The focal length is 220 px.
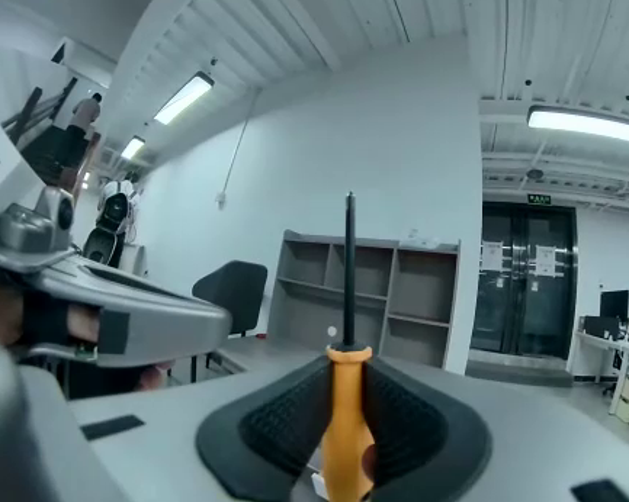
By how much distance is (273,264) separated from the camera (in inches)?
55.46

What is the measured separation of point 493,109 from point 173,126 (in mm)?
4126

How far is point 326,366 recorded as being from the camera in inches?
3.91

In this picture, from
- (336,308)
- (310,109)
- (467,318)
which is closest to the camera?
(467,318)

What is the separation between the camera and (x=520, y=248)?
7.894ft

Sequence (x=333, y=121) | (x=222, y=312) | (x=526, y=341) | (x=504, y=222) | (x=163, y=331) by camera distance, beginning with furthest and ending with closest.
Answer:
(x=504, y=222), (x=526, y=341), (x=333, y=121), (x=222, y=312), (x=163, y=331)

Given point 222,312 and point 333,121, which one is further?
point 333,121

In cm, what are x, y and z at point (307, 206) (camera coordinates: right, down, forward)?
(-4.8, -27.0, 133.2)

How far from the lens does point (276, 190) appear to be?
1522 mm

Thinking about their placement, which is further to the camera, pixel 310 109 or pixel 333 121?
pixel 310 109

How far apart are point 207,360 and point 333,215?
1.46 metres

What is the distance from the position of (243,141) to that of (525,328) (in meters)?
4.30

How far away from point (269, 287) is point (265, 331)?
0.28 meters

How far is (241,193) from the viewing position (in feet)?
5.79

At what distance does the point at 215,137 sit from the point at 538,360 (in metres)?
5.17

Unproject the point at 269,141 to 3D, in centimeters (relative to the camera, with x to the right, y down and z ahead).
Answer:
(-38.8, -89.3, 170.5)

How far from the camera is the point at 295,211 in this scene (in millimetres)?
1380

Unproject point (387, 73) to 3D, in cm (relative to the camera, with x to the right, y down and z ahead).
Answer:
(44.8, -122.5, 119.4)

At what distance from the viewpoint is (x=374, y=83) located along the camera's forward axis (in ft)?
4.06

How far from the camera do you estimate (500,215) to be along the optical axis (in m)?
2.65

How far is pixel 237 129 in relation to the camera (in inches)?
81.70

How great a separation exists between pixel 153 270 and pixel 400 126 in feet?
10.77

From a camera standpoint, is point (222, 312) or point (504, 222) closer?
point (222, 312)
